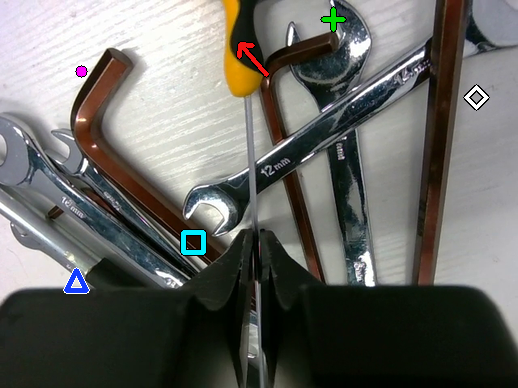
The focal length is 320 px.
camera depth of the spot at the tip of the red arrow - 104 millimetres
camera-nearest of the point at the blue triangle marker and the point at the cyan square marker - the point at the cyan square marker
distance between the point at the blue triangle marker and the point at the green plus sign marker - 183 millimetres
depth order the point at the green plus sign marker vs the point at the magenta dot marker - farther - the point at the magenta dot marker
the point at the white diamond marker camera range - 113 millimetres
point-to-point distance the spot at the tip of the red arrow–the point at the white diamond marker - 85 millimetres
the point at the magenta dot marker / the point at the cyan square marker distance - 87 millimetres
